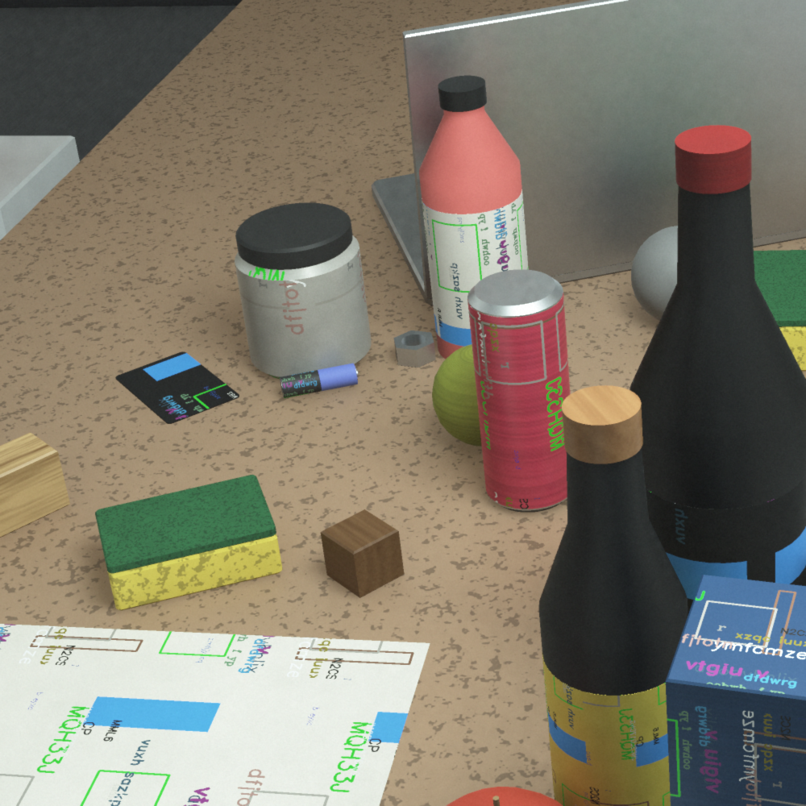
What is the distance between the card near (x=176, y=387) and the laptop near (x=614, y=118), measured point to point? 34.8 centimeters.
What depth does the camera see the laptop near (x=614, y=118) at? 122.9 centimeters.
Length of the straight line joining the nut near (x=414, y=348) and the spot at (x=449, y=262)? 6.9 centimeters.
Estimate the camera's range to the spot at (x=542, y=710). 89.3 centimeters.
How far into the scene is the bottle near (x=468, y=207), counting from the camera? 114.8 centimeters.
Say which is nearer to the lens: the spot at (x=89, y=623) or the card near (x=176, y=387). The spot at (x=89, y=623).
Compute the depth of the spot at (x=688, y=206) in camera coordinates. 72.5 centimeters.
